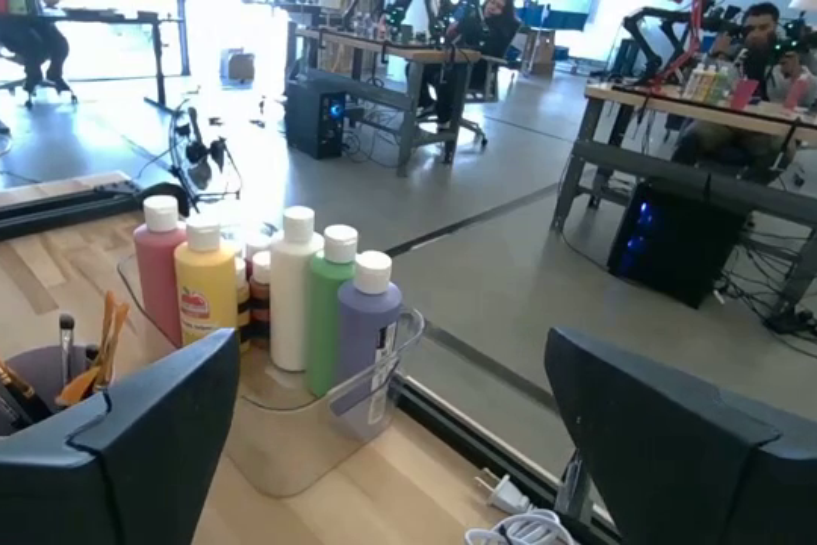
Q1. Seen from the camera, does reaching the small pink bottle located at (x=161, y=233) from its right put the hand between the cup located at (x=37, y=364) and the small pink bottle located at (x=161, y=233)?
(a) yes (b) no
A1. (b) no

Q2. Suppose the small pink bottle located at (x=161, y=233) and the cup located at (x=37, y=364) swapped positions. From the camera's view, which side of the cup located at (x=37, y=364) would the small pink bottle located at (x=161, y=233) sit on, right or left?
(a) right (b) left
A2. (b) left

